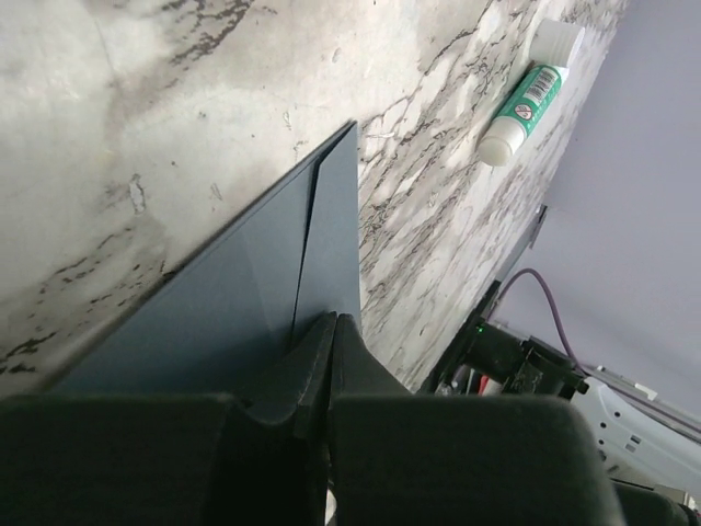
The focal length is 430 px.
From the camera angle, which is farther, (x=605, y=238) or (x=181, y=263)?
(x=605, y=238)

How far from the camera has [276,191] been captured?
0.095 metres

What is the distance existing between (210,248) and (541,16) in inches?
8.57

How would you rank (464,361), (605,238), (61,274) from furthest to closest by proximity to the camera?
(605,238)
(464,361)
(61,274)

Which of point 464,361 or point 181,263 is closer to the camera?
point 181,263

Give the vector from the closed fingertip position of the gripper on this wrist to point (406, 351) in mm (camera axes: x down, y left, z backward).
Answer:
(39, -44, -153)

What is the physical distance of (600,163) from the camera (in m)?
0.636

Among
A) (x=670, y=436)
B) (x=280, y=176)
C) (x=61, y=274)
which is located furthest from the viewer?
(x=670, y=436)

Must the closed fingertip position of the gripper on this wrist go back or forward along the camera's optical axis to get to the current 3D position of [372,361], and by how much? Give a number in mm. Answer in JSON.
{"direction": "back", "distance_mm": 49}

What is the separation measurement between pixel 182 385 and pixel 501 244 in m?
0.438

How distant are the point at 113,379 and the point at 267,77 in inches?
2.44

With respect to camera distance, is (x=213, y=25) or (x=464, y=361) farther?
(x=464, y=361)

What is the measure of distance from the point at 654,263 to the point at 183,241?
0.782 m

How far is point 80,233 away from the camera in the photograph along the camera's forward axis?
0.202 ft

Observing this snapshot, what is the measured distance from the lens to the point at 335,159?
11.0 centimetres

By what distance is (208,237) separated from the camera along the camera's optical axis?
84 millimetres

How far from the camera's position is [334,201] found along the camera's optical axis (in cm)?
11.9

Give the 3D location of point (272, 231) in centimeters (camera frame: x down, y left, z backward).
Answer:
(-0.8, 1.9, -10.0)

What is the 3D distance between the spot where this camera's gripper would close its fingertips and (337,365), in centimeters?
5.2

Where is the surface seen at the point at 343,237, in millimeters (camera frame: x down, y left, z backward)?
(-10, 3, -134)

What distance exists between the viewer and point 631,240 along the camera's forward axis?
0.677 meters

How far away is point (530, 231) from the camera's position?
740mm

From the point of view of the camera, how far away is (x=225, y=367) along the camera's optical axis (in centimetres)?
10.7

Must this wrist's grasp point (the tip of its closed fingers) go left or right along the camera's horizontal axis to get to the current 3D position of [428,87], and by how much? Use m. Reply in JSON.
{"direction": "right", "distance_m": 0.031}

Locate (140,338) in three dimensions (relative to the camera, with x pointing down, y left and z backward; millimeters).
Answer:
(13, 39, -79)

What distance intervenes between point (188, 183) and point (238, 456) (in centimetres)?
5.2
